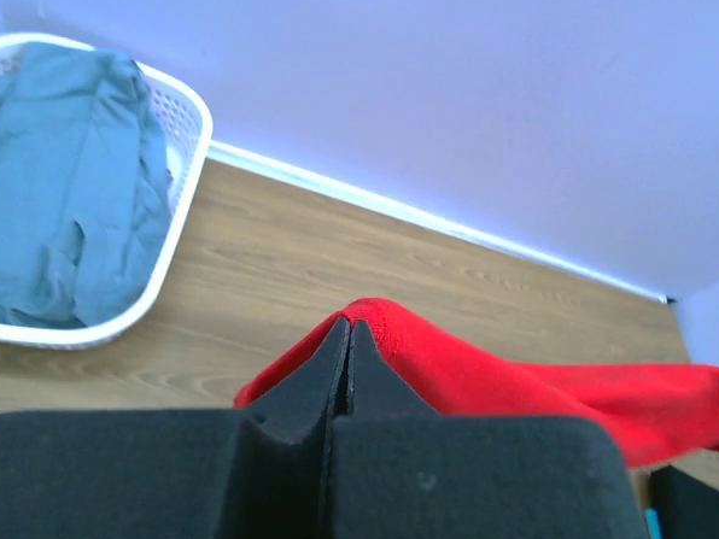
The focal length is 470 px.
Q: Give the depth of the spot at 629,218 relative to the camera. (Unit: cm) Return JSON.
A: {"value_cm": 75.9}
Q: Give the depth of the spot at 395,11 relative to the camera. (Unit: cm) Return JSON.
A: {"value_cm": 50.4}
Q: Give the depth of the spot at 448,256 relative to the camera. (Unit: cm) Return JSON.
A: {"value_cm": 74.0}
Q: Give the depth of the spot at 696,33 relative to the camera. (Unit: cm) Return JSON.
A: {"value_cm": 50.6}
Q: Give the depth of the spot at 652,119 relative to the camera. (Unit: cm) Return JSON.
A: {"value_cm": 60.1}
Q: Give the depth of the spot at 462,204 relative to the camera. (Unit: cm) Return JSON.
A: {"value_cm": 75.0}
